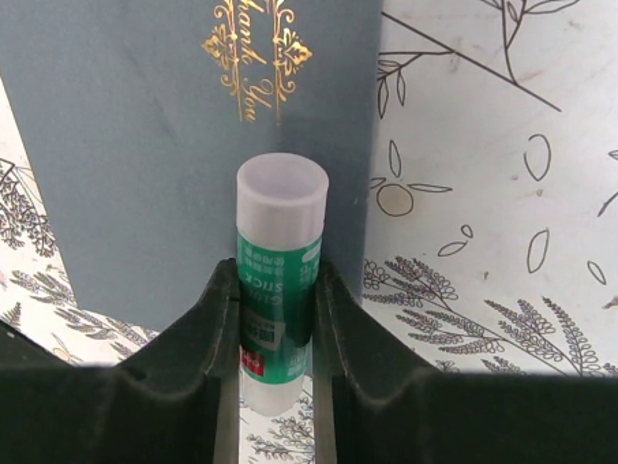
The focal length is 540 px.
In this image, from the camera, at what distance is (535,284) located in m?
0.132

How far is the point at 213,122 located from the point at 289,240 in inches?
1.62

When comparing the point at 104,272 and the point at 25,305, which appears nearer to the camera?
the point at 104,272

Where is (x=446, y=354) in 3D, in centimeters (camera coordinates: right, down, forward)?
(3.9, 3.5, 15.6)

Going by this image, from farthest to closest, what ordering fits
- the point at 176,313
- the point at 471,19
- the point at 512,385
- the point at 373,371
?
the point at 176,313 → the point at 471,19 → the point at 373,371 → the point at 512,385

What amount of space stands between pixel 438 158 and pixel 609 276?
0.047 metres

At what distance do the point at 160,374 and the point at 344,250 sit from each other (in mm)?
78

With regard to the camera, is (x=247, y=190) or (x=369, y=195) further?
(x=369, y=195)

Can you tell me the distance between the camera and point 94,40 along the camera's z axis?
0.429ft

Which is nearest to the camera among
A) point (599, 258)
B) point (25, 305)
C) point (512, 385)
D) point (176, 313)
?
point (512, 385)

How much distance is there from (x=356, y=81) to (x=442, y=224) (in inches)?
1.62

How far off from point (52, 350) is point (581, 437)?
0.803 ft

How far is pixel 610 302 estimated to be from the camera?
128 millimetres

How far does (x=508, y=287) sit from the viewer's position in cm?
13.6

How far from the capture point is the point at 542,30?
99mm

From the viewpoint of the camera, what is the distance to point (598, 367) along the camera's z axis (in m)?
0.141

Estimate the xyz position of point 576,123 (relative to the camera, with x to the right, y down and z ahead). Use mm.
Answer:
(53, -22, 107)

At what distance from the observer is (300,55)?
0.378 ft

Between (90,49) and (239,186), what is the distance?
2.35 inches

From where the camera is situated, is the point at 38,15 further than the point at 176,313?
No

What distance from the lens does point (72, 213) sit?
0.573ft

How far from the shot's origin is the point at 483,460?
0.039 meters

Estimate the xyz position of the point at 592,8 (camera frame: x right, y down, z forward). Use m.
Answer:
(0.050, -0.040, 0.094)
